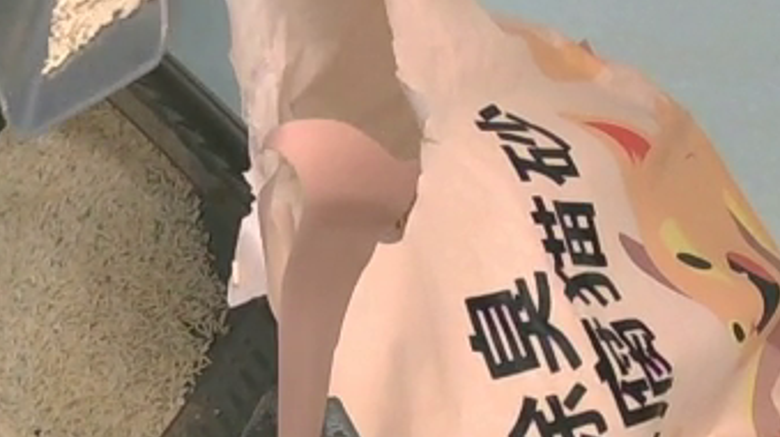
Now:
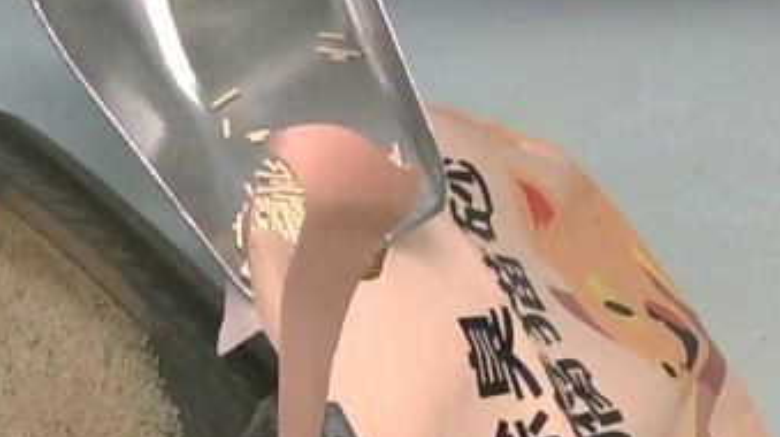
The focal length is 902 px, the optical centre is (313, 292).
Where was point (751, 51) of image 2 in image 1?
out of view
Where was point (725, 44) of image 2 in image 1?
out of view
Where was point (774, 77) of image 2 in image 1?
out of view
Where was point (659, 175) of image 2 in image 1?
[742, 56]
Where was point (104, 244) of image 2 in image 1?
[159, 107]
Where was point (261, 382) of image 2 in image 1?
hidden
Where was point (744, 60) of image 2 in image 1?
out of view
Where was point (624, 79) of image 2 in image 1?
out of view
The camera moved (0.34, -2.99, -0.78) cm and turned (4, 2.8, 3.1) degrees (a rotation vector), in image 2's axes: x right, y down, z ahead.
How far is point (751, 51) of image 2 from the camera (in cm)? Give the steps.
In image 1: out of view, so can't triangulate
Estimated depth ≈ 39.2 cm
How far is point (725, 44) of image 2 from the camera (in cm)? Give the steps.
In image 1: out of view, so can't triangulate
Estimated depth ≈ 39.7 cm
